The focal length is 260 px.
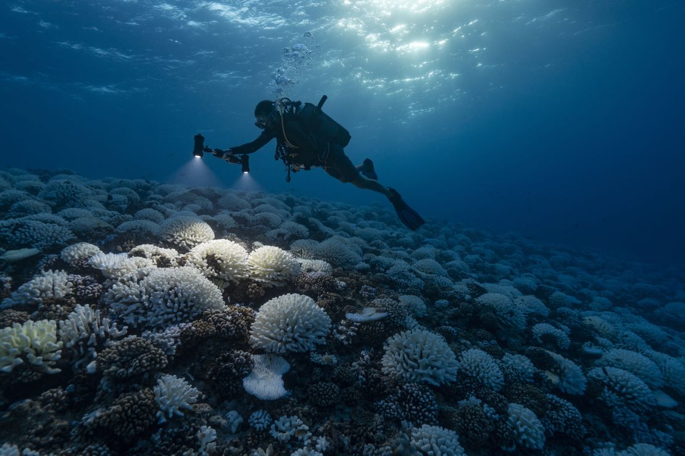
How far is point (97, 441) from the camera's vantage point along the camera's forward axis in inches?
98.1

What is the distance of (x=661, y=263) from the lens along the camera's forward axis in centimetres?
3344

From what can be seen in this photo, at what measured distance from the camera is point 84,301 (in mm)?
3979

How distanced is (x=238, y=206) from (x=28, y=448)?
29.8 ft

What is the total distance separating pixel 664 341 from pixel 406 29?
33102 mm

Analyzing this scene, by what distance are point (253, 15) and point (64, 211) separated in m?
29.3

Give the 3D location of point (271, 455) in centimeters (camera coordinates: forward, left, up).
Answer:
(275, 75, -240)

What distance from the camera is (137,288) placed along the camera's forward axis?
3.90 metres

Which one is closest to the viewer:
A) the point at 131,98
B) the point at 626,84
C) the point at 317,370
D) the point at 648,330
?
the point at 317,370

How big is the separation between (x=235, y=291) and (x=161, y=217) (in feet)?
15.2

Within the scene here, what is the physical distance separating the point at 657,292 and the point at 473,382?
76.8ft

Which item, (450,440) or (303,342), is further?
(303,342)

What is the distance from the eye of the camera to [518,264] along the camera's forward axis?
56.3ft

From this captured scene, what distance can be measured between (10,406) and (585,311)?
16025 mm

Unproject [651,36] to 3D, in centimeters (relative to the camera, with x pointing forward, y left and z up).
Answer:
(3662, -4342, 2702)

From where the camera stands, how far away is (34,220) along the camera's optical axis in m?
5.84

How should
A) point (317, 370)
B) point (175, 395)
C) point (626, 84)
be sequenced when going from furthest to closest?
1. point (626, 84)
2. point (317, 370)
3. point (175, 395)

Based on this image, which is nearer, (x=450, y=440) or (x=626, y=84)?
(x=450, y=440)

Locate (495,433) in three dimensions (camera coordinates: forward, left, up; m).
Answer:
(3.60, -2.12, -2.84)

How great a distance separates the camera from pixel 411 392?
12.0 ft

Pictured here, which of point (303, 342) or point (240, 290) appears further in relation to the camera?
point (240, 290)

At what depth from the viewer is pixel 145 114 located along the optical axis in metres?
59.8

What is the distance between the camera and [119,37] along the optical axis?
29.9 meters
